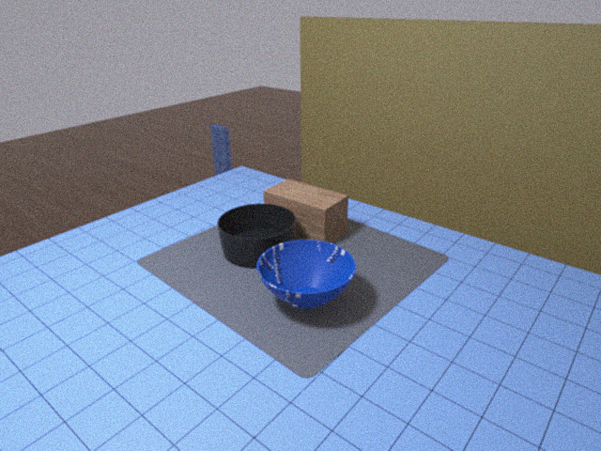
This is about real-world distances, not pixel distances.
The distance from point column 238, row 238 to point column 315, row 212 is 12.4 cm.
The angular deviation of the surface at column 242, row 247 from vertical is 3°.
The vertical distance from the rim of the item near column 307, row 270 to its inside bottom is 4.9 cm.
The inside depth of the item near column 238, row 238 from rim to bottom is 4.4 cm.
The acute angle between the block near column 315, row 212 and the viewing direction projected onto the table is 52°.
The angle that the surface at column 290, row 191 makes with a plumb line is 90°.
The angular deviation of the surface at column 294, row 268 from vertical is 41°.
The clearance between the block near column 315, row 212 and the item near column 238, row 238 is 0.6 cm.
